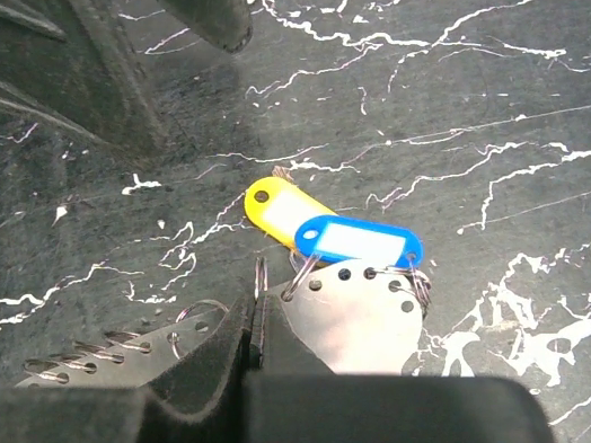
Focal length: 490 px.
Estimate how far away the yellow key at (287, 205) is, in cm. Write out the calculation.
Real span: about 2.2 cm
Opposite edges: (268, 234), (299, 189)
Apparent span = sqrt((299 - 268)^2 + (234 - 189)^2) = 55 px
Distance from the camera = focal length * real span / apparent span = 490 * 2.2 / 55 = 19.6 cm
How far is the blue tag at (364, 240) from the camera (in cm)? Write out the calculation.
Real span: about 4.6 cm
Opposite edges: (296, 236), (422, 245)
Apparent span = sqrt((422 - 296)^2 + (245 - 236)^2) = 126 px
Distance from the camera = focal length * real span / apparent span = 490 * 4.6 / 126 = 17.9 cm
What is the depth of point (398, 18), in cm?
22.1
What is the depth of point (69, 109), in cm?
11.1
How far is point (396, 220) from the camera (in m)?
0.20
